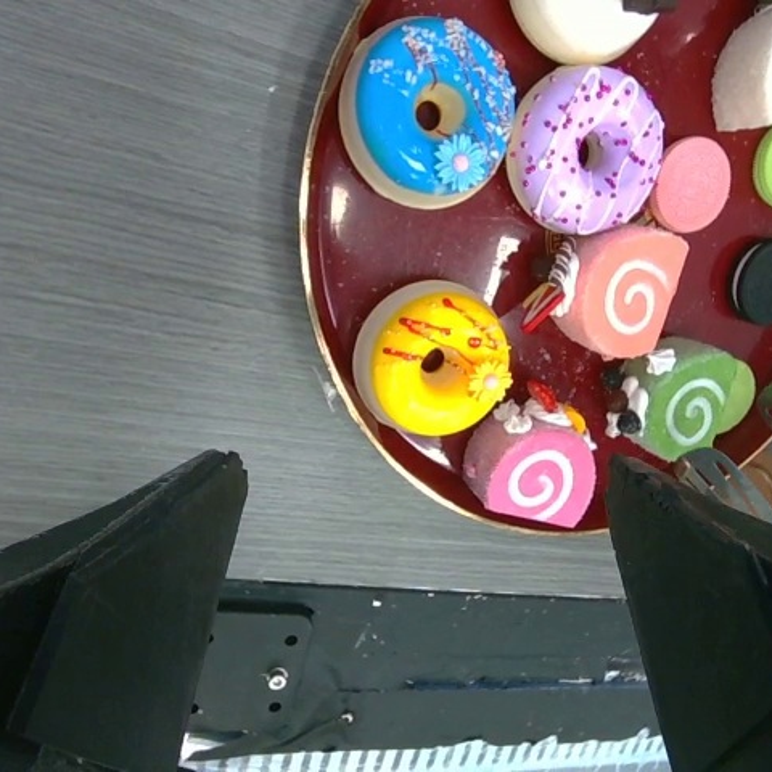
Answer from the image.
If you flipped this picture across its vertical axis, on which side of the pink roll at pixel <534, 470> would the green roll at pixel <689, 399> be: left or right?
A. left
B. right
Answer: A. left
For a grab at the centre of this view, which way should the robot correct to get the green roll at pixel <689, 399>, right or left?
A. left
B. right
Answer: B. right
